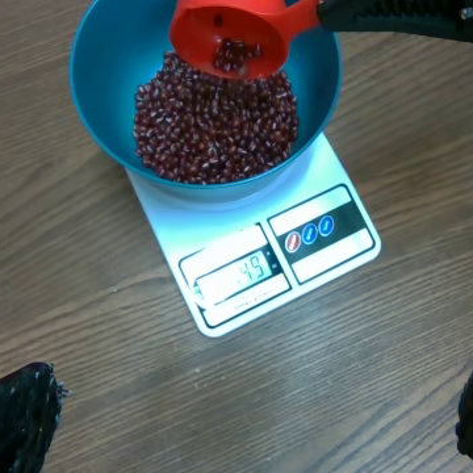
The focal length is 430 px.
[request] Do I correct left or right to get aligned with the bowl at (x=121, y=45)? Tell me briefly.
[reply] Confirmed: left.
[request] Find the left/right offset of the white scale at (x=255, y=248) relative to the tips of the gripper. Tell me briefly.
[reply] Just about 0.008m left.
[request] how far forward along the gripper's axis is the bowl at (x=121, y=45) relative to the finger tips
Tell me briefly.
[reply] Close to 0.254m.
[request] Up or down from the gripper's aim in the wrist cam: how far to the bowl at (x=121, y=45)? Answer in a sentence.
[reply] You need 0.062m up.
